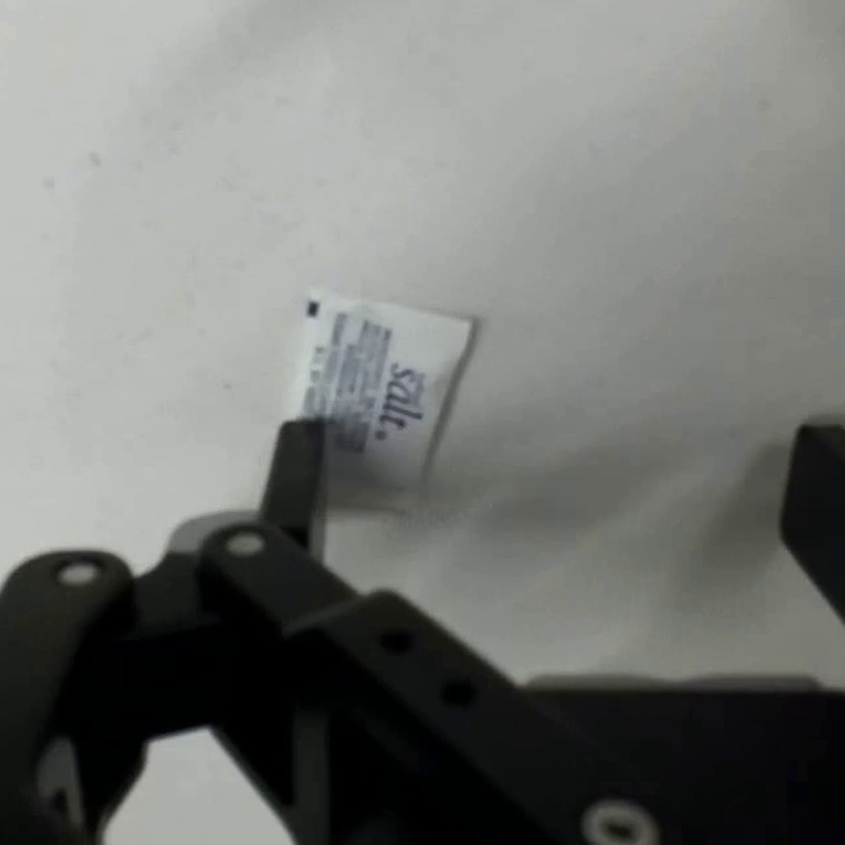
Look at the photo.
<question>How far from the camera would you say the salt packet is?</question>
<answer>The camera is 15.5 cm from the salt packet.</answer>
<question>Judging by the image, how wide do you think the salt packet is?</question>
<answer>2.6 cm, roughly.</answer>
